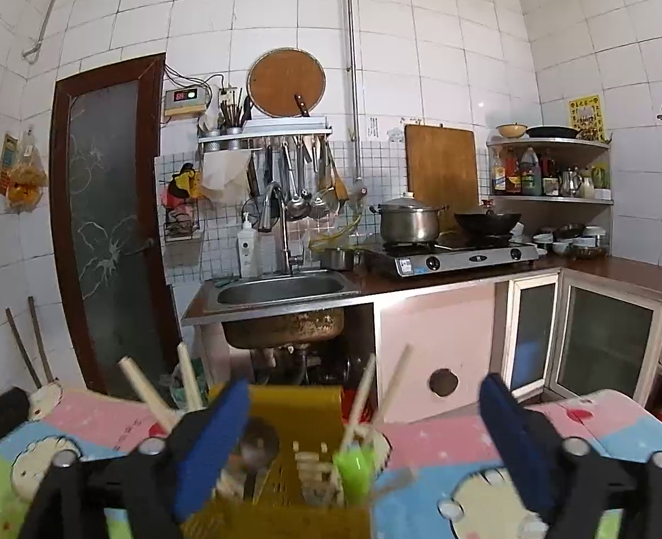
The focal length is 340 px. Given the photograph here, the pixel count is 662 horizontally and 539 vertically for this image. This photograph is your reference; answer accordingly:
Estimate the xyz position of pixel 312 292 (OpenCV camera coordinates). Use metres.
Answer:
(-0.063, 0.081, 1.194)

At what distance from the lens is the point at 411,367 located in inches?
48.49

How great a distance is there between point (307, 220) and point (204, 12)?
1231mm

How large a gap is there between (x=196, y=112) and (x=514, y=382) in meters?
1.899

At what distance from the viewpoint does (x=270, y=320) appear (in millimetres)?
1089

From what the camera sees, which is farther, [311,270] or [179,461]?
[311,270]

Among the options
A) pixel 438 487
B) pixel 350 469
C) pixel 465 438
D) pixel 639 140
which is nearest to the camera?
pixel 350 469

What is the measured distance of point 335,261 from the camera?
1524mm

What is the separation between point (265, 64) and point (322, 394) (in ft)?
5.200

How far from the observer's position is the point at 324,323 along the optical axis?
1.141 m

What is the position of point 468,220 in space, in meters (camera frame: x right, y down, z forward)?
(0.597, -0.220, 1.397)

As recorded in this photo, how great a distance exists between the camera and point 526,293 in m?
1.255

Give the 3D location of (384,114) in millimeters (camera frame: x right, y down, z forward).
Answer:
(253, -778, 1571)

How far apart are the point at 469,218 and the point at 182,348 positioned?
1.366 meters

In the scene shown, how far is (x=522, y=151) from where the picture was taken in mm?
1641

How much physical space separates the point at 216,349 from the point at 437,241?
1000 millimetres

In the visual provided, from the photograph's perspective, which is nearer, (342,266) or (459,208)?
(342,266)

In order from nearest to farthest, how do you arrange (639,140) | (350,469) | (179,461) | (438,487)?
(179,461), (350,469), (438,487), (639,140)

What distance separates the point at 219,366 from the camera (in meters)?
1.195

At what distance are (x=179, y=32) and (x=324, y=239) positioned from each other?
1.302 meters

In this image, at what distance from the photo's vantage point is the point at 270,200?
56.90 inches

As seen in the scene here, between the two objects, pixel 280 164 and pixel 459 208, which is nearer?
pixel 280 164

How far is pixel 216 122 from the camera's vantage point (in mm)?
1359
